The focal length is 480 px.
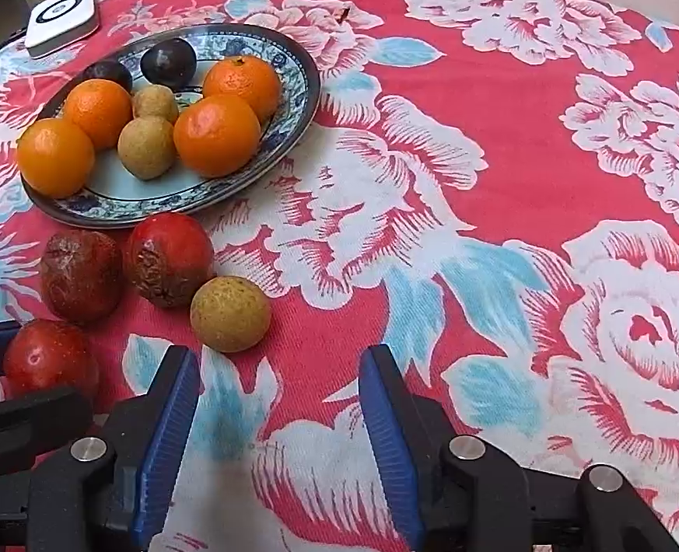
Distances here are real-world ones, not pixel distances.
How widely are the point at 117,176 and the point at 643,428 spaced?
0.227 metres

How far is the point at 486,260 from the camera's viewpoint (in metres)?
0.163

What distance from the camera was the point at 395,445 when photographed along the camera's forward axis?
90 mm

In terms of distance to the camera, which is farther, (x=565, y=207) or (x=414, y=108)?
(x=414, y=108)

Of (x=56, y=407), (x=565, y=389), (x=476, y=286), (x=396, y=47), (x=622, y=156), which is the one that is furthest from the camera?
(x=396, y=47)

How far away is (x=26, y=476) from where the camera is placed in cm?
6.9

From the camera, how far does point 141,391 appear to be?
14.2cm

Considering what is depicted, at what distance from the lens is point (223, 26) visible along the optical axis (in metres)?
0.237

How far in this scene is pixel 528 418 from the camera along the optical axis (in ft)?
0.431

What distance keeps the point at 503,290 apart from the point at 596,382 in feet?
0.147

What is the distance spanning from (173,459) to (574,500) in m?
0.078

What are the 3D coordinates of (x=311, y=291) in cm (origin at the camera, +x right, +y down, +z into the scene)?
(-0.9, 0.5, 16.0)

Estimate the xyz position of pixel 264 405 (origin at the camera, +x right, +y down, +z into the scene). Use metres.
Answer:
(-0.022, 0.039, 0.139)

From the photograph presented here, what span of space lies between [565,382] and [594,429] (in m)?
0.018

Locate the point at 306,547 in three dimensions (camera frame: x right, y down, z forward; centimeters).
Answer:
(-0.7, 7.5, 11.6)

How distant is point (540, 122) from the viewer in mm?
202

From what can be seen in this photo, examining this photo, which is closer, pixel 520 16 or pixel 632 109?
pixel 632 109

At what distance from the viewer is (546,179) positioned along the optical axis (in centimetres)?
18.2

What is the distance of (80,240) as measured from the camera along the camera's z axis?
143 millimetres

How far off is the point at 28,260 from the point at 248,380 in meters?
0.115

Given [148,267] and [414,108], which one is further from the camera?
[414,108]

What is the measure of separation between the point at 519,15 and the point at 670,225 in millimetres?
172

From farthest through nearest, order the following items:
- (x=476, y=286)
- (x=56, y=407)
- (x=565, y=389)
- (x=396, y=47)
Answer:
1. (x=396, y=47)
2. (x=476, y=286)
3. (x=565, y=389)
4. (x=56, y=407)
